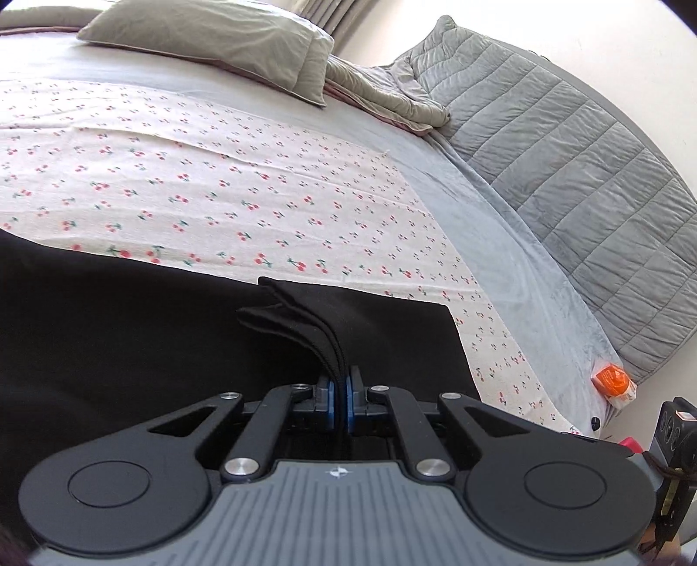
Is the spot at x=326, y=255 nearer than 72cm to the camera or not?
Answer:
yes
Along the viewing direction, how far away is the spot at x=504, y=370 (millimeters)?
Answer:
around 380mm
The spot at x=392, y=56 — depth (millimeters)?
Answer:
around 1541mm
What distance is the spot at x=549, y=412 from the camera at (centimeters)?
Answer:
around 38.3cm
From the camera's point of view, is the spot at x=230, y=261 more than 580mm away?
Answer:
no
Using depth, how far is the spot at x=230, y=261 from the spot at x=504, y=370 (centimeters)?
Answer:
around 35.4cm
